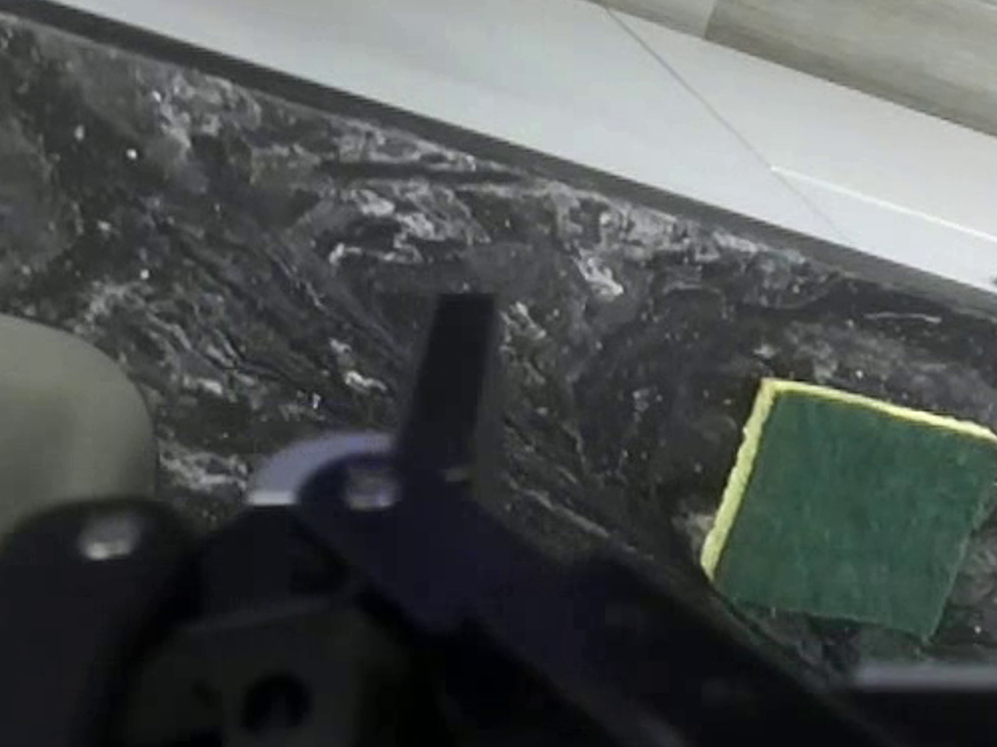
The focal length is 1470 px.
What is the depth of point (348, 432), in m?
0.454
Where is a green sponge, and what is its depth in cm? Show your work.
Pixel: (864, 478)
Endpoints: (727, 482), (966, 539)
Apparent span = √((966 − 727)² + (539 − 482)²) = 246 px
Physical span ≈ 8.2 cm
Depth = focal length × physical span / apparent span = 1470 × 8.2 / 246 = 49.0 cm
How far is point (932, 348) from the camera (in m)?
0.476
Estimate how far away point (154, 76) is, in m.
0.422
